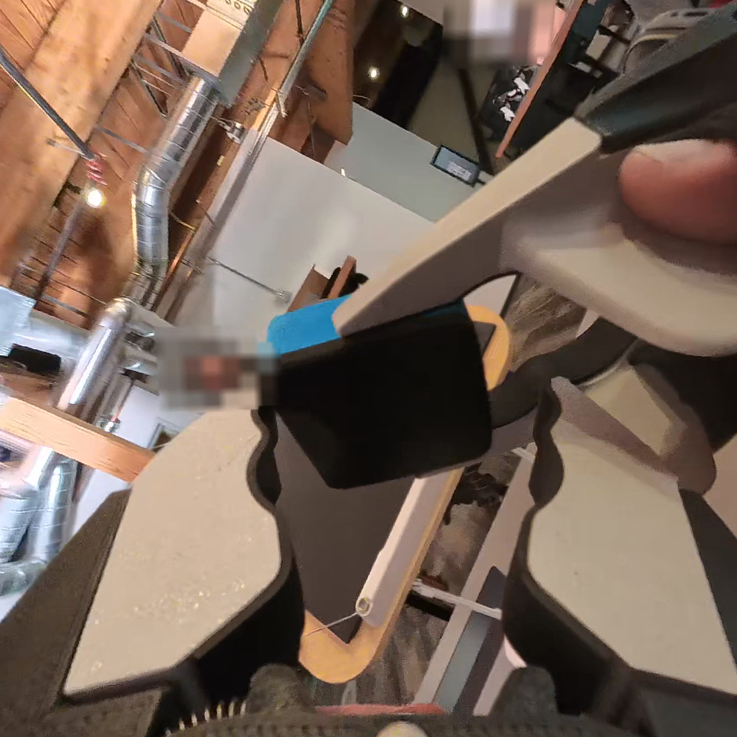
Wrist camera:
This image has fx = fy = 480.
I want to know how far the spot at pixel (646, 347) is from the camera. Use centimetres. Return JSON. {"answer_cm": 13.3}
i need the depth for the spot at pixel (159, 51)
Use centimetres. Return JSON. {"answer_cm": 383.2}
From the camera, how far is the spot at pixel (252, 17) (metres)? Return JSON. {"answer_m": 3.474}
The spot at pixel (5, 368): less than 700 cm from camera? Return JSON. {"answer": true}
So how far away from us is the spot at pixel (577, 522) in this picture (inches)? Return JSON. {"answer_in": 3.0}
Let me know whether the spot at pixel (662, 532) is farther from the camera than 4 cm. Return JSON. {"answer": true}
